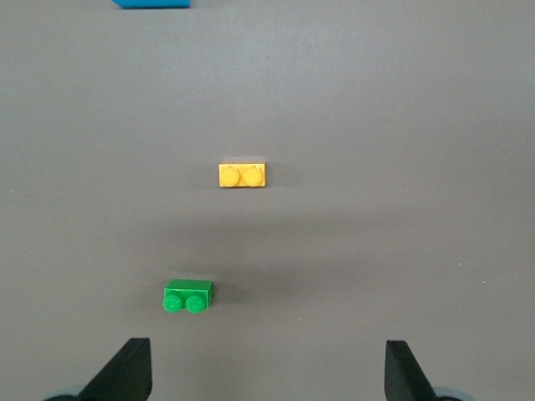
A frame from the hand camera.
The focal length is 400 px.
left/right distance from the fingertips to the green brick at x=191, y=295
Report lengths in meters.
0.140 meters left.

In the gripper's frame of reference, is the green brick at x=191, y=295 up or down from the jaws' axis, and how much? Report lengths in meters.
0.113 meters down.

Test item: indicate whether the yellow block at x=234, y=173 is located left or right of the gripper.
Left.

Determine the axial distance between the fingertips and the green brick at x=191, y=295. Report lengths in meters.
0.396 meters.

